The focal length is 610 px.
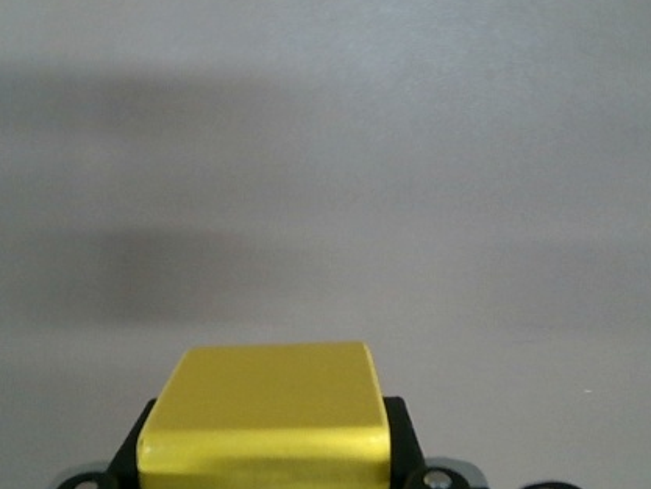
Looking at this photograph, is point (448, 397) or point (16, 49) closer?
point (16, 49)

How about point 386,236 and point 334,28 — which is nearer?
point 334,28

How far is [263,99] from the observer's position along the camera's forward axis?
12.06 inches

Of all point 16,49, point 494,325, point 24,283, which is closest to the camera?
point 16,49

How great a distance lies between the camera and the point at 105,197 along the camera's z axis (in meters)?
0.315

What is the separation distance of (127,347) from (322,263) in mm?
119

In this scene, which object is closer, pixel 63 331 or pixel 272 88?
pixel 272 88

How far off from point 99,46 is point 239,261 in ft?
0.433

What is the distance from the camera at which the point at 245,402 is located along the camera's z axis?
0.130 m

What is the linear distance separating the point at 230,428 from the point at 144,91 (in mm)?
226

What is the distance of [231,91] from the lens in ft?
0.997

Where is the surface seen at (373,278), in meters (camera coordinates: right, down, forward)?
(0.027, 0.019, 0.340)

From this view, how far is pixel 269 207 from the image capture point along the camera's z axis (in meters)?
0.323

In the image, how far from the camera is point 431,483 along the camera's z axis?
0.382 feet

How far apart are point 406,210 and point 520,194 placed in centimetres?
6.4

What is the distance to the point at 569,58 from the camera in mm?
313

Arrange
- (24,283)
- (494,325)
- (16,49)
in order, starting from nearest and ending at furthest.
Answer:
(16,49) → (24,283) → (494,325)

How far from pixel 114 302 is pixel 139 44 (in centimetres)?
13.9

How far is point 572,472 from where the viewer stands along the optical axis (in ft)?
1.276

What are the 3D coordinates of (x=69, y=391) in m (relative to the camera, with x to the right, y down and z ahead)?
(-0.146, 0.083, 0.346)

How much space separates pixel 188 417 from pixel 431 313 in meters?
0.241

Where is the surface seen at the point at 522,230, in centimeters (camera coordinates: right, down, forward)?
(11.0, -0.8, 33.9)

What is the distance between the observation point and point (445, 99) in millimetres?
314
